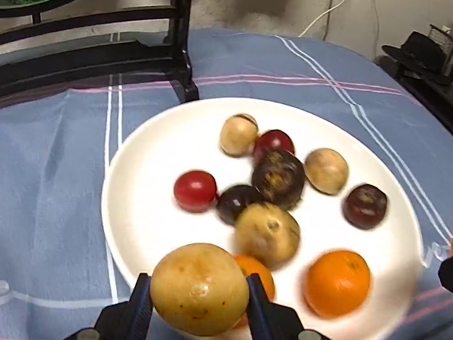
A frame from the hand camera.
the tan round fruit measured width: 34 millimetres.
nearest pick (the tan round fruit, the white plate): The tan round fruit.
